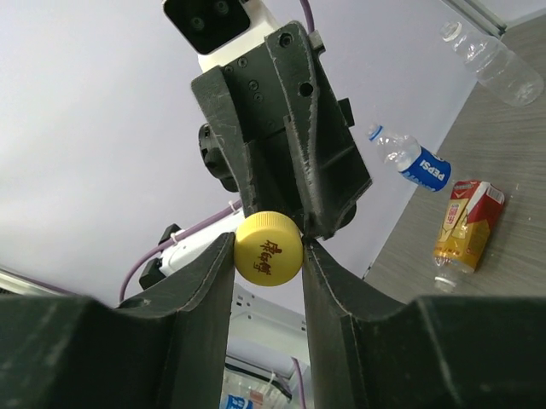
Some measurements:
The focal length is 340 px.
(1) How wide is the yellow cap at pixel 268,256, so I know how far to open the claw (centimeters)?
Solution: 2.7 centimeters
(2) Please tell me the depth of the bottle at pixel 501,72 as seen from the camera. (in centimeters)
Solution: 55.4 centimeters
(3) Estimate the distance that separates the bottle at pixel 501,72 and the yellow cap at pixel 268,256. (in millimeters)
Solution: 620 millimeters
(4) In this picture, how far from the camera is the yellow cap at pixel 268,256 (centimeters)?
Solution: 13.2 centimeters
